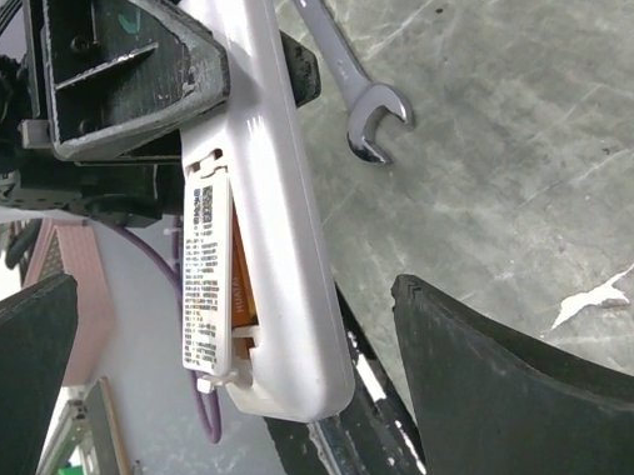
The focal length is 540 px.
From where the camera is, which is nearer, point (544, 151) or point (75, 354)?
point (544, 151)

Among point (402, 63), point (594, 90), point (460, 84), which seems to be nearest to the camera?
point (594, 90)

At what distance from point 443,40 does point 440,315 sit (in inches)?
9.48

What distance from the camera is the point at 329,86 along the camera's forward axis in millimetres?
384

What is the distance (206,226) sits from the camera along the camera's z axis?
153 millimetres

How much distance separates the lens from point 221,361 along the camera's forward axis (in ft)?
0.470

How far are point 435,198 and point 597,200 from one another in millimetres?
84

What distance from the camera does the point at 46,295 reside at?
0.394 feet

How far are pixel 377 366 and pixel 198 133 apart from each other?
0.227 metres

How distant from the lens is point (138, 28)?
162 mm

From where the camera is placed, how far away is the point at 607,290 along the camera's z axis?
24.7cm

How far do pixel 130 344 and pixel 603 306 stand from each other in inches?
20.79

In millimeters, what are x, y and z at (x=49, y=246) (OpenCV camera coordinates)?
(-390, 14, 750)

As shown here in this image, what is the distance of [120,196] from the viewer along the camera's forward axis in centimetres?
36.2

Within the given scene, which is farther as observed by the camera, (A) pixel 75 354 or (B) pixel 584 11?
(A) pixel 75 354

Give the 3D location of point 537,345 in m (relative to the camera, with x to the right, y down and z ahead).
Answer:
(0.037, 0.019, 0.099)

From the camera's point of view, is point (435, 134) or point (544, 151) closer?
point (544, 151)

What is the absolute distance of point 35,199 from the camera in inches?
12.37

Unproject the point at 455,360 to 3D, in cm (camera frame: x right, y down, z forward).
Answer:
(2.5, 2.3, 10.5)

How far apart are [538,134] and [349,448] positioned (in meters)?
0.221

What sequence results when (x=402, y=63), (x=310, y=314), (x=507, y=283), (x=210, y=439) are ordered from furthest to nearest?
(x=210, y=439) → (x=402, y=63) → (x=507, y=283) → (x=310, y=314)

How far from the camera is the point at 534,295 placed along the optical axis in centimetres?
27.0

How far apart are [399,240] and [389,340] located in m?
0.061
